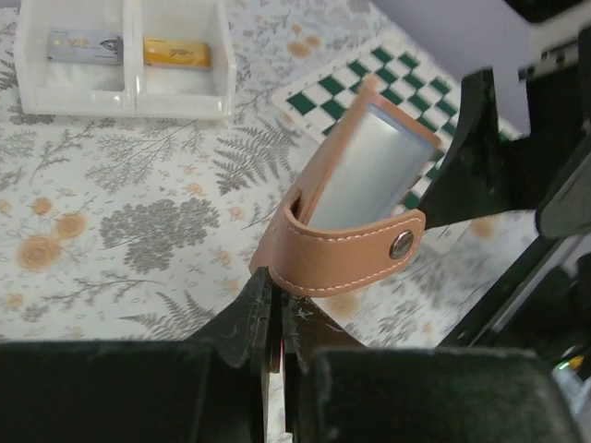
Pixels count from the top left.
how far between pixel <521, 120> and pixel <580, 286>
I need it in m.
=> 0.394
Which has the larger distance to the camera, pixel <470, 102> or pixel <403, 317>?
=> pixel <403, 317>
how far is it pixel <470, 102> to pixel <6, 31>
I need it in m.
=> 0.588
